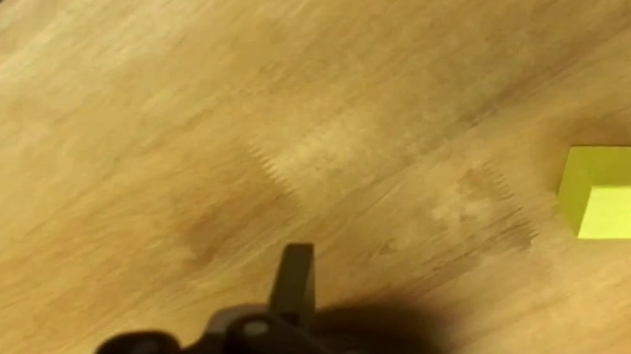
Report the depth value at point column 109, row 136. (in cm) Around 27.2 cm.
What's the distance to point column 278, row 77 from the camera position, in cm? Point column 278, row 77 sits about 26.0 cm away.
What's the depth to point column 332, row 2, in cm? It's 24.5 cm away.
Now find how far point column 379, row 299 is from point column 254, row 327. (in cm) 21.5 cm
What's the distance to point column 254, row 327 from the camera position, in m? The camera is 0.114 m from point column 254, row 327.
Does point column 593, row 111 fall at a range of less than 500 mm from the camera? yes
